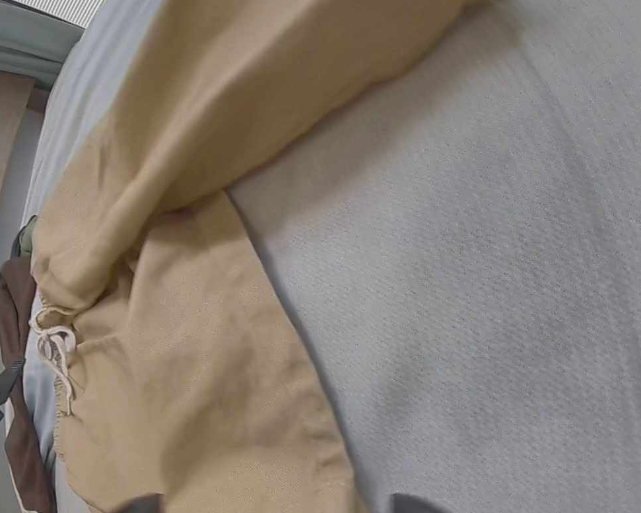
distance camera to the surface at (512,223) (cm): 9.3
the surface at (12,201) compared to the surface at (97,294), nearer: surface at (97,294)
Euclidean the surface at (177,372)–the surface at (331,499) (cm): 7.8
the surface at (177,372)/the surface at (331,499) closer to camera: surface at (331,499)
camera depth of the surface at (255,328) (cm): 13.0
camera depth of the surface at (416,117) (cm): 11.8
